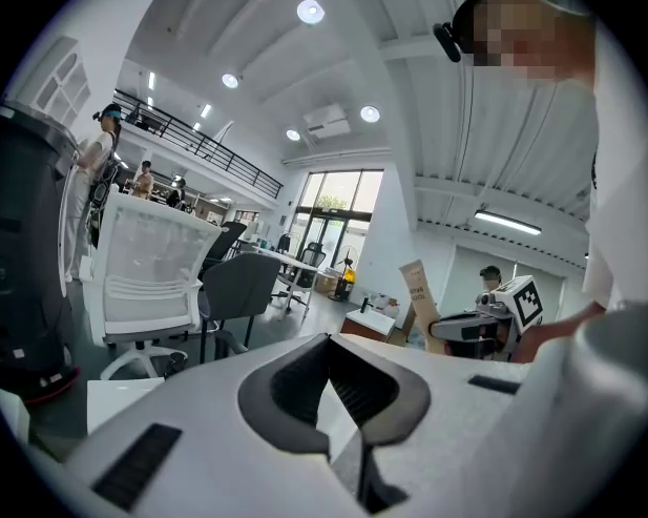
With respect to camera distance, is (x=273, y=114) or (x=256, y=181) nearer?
(x=273, y=114)

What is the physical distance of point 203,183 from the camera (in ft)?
13.494

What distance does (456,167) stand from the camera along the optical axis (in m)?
1.531

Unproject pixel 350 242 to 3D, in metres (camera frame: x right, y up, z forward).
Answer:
(0.815, 0.523, 4.854)

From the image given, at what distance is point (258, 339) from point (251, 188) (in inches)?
209.25

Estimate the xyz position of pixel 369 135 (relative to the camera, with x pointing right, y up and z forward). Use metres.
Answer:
(1.440, 3.958, 4.183)

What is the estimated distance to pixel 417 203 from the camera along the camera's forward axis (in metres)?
2.776

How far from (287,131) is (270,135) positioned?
2.616 feet

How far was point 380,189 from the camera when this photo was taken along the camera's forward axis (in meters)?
4.332

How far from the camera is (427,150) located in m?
1.538

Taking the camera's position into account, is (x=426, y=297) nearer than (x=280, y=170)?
Yes

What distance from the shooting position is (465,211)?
2.369m

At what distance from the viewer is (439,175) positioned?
1.870 meters

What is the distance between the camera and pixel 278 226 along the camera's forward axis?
5937mm

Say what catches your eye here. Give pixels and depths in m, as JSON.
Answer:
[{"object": "packet", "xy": [417, 294], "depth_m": 0.228}]

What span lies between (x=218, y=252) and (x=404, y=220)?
13.823 ft

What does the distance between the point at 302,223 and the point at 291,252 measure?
116.3 centimetres

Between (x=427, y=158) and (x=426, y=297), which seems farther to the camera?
(x=427, y=158)
